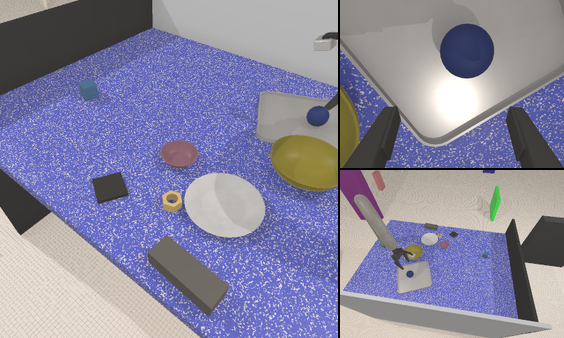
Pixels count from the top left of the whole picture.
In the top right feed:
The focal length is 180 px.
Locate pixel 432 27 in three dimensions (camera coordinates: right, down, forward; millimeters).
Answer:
(-22, -63, 204)

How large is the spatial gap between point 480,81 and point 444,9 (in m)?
0.097

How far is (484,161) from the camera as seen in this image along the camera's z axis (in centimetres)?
29.0

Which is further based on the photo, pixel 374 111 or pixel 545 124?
pixel 545 124

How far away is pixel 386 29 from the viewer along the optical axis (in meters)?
0.197

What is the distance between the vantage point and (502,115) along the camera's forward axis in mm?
264

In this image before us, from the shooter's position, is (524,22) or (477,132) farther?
(477,132)

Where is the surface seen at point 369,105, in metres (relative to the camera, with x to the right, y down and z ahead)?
(-0.103, 0.026, 0.227)

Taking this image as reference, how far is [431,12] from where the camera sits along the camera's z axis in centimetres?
19.8

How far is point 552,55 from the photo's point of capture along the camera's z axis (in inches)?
9.46

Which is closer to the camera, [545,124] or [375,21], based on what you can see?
[375,21]

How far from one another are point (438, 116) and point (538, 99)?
0.147 m

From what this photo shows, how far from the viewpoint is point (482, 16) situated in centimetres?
20.8

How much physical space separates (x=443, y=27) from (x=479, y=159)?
0.204 meters

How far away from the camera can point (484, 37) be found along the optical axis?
0.169 meters

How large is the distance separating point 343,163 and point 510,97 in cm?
22.1

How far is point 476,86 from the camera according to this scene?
23.8cm

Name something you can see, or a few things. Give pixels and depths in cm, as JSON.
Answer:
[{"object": "tray", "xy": [419, 71], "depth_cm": 21.9}, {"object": "ball", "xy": [467, 51], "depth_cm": 16.3}]
